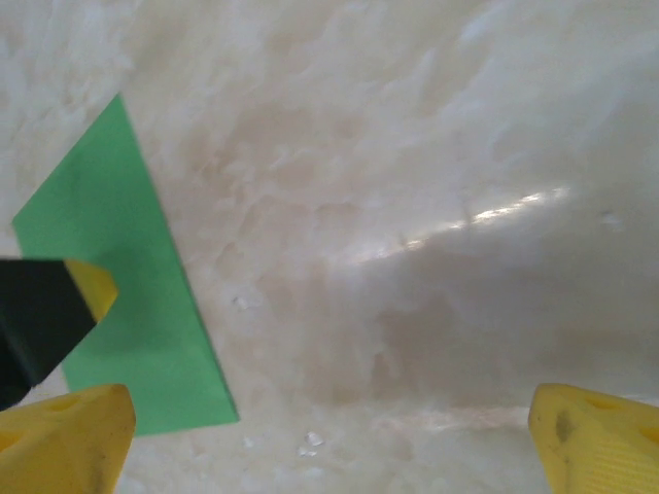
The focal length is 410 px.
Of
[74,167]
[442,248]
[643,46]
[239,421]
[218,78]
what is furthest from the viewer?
[74,167]

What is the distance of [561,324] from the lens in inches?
4.96

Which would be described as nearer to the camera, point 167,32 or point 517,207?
point 517,207

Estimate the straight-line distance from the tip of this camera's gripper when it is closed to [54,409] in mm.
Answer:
57

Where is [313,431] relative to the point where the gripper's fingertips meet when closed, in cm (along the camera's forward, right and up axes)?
(9.6, -0.8, -4.9)

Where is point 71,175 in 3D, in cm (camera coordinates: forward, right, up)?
(27.2, -17.5, 5.2)

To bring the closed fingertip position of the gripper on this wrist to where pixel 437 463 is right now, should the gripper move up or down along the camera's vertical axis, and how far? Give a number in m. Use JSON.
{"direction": "down", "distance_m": 0.048}

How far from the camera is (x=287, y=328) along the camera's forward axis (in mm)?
188

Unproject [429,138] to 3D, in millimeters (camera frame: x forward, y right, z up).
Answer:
(139, 34, 39)

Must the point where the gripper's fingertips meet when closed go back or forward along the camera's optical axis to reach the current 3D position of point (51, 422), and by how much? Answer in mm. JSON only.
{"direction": "back", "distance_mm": 21}

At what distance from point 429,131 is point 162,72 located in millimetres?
148

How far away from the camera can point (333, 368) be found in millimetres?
177

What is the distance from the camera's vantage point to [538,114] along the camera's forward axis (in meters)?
0.120

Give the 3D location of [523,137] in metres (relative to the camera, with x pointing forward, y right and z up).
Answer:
(0.123, 0.059, 0.035)

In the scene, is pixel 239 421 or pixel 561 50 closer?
pixel 561 50

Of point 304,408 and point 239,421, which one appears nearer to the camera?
point 304,408

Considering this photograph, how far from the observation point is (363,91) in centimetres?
14.9

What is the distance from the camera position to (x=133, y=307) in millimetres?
256

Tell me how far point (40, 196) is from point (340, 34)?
0.886ft

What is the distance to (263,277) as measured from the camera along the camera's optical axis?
0.626 feet

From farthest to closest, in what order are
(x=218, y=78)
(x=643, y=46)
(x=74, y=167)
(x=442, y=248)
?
(x=74, y=167)
(x=218, y=78)
(x=442, y=248)
(x=643, y=46)

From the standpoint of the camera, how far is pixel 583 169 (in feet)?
0.381

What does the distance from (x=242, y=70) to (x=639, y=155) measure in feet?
0.495

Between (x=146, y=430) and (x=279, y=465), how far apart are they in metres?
0.119

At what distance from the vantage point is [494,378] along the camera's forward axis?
140 mm

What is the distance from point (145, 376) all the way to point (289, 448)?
0.118 m

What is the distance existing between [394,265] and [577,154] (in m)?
0.069
